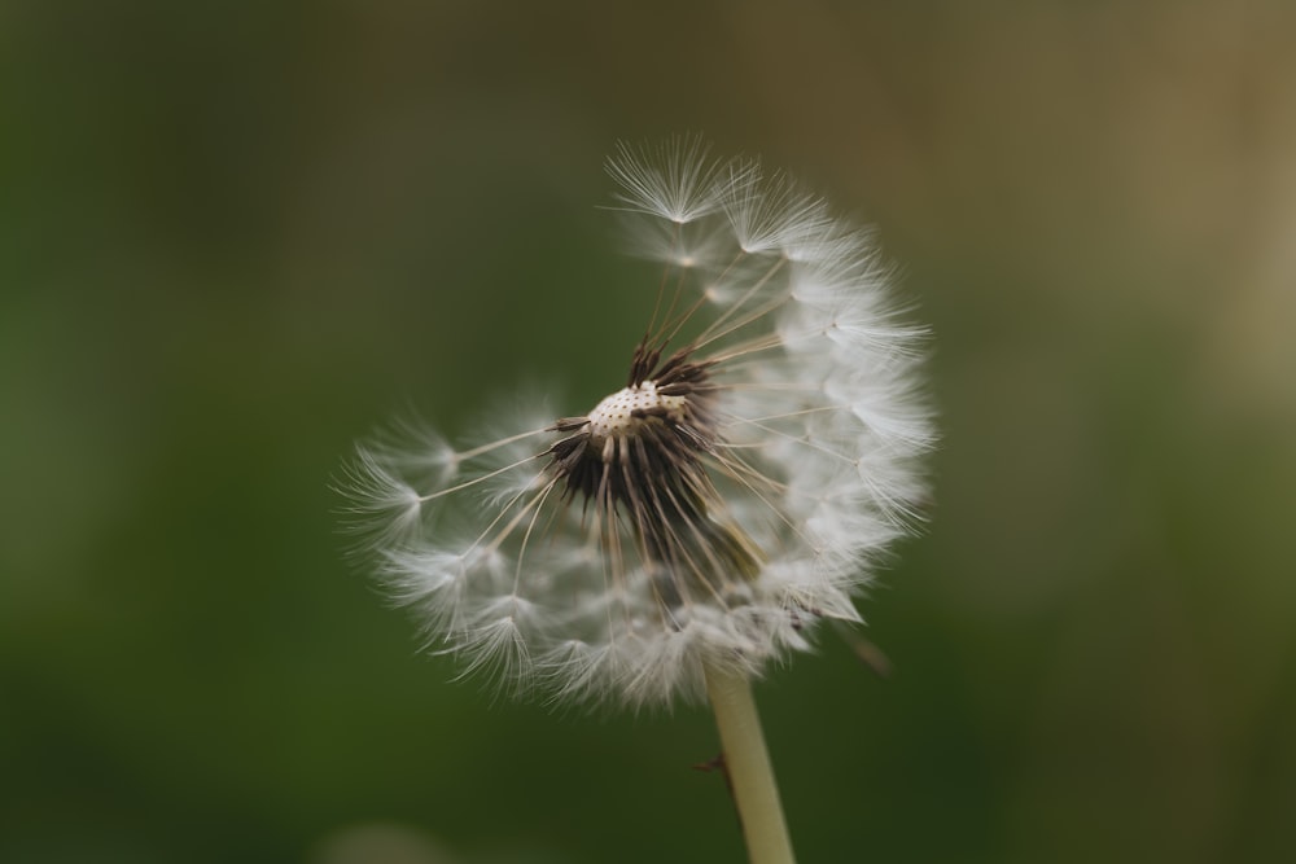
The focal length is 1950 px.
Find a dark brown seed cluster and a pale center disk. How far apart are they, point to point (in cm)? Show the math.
Dark brown seed cluster: pixel (661, 477), depth ~ 13.0 cm
Pale center disk: pixel (626, 408), depth ~ 13.0 cm
Difference in the image plane ~ 0.5 cm
Depth difference = 13.0 - 13.0 = 0.0 cm
Straight-line distance = sqrt(difference in the image plane**2 + depth difference**2) = sqrt(0.5**2 + 0.0**2) = 0.5 cm
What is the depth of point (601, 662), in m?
0.14
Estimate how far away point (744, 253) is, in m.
0.16
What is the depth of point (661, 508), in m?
0.13
